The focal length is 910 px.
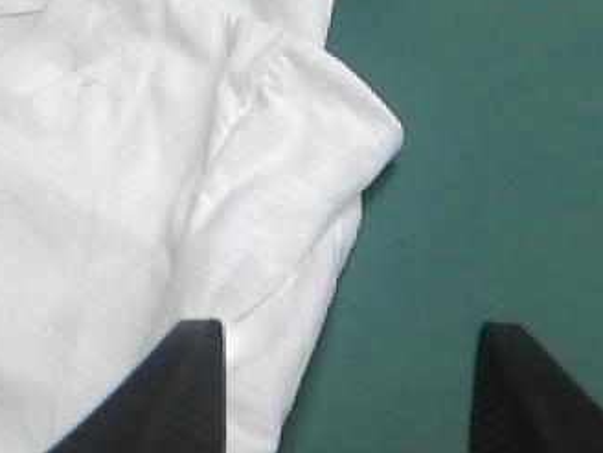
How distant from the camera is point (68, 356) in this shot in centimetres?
38.0

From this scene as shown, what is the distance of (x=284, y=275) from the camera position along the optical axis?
38.5cm

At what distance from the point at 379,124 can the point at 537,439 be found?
32.9cm

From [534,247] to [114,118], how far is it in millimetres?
200

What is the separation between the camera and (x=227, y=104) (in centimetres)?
42.0

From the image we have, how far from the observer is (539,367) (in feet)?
0.345

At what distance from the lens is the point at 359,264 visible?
1.306 ft

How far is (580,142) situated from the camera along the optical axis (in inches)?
16.44

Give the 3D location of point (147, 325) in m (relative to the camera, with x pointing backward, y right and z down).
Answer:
(-0.382, -0.063, 0.040)

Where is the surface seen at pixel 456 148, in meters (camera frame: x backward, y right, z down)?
(-0.419, 0.072, -0.036)

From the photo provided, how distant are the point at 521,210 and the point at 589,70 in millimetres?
85

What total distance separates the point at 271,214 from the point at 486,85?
0.127 meters

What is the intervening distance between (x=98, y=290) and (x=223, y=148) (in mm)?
80

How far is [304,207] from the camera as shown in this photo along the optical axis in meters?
0.396

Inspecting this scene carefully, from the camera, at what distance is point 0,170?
0.415m

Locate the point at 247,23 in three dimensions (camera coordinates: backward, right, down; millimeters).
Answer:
(-442, -27, -100)

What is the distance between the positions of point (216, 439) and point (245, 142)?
29.2 cm

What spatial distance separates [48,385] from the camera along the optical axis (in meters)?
0.376
